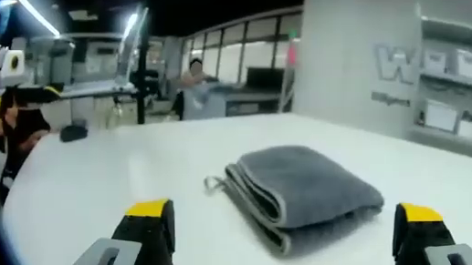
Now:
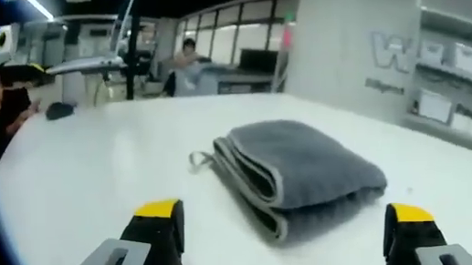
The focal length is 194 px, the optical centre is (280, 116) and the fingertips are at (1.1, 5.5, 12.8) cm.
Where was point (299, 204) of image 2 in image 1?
[301, 224]
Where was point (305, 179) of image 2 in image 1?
[306, 202]
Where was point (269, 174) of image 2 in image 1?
[274, 198]
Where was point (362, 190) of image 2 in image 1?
[360, 209]
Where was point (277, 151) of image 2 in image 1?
[282, 177]
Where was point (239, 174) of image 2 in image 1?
[249, 197]
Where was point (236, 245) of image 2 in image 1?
[247, 259]
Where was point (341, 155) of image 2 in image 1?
[342, 177]
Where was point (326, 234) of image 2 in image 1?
[327, 249]
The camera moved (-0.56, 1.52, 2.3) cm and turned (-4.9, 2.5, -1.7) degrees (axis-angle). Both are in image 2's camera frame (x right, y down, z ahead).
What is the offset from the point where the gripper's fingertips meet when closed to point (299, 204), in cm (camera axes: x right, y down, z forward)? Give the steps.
Match in image 1: (301, 224)
Lens distortion: too large to triangulate
Depth by eye ≈ 14.2 cm
Right of the camera ≈ 1.6 cm
Down from the camera ≈ 7.0 cm
From the fingertips = (right, down, depth) − fingertips = (1.6, 7.0, 14.2) − (1.1, 5.5, 12.8) = (0.5, 1.5, 1.4) cm
Between the fingers? maybe
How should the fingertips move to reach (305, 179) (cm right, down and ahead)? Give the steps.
Match in image 1: (306, 202)
Lens distortion: too large to triangulate
Depth by eye ≈ 14.9 cm
Right of the camera ≈ 2.0 cm
Down from the camera ≈ 5.1 cm
From the fingertips = (right, down, depth) − fingertips = (2.0, 5.1, 14.9) − (1.1, 5.5, 12.8) = (0.9, -0.4, 2.1) cm
Between the fingers? no
